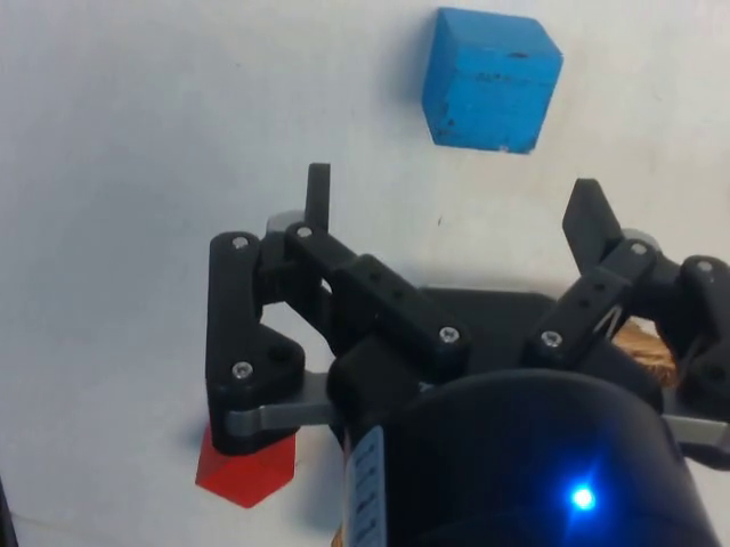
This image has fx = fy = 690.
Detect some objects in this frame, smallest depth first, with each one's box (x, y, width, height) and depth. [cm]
1. blue cube: [422, 8, 140, 145]; 31.7 cm
2. red block: [195, 427, 100, 81]; 48.3 cm

